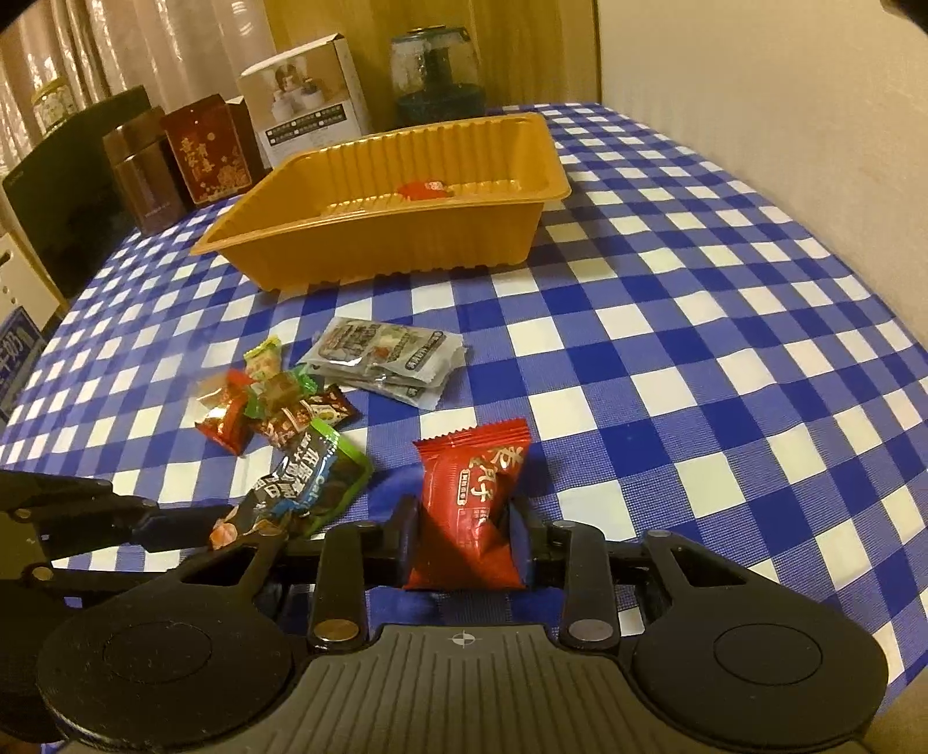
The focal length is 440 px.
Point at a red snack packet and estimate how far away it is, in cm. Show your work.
Location: (471, 467)
Edges: (463, 589), (472, 428)
Span in the image = sqrt((472 - 463)**2 + (589 - 428)**2) = 161 px
Real span ~ 5.4 cm
Distance = focal length * real span / span in the image = 440 * 5.4 / 161 = 14.8 cm
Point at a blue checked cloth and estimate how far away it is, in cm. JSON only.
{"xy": [703, 375], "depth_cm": 20.5}
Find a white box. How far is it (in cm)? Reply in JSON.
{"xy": [304, 95], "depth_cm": 41.8}
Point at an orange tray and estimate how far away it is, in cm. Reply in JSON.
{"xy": [326, 218], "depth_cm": 24.7}
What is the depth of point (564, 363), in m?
0.23
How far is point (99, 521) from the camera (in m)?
0.12
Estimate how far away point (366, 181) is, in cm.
40.2
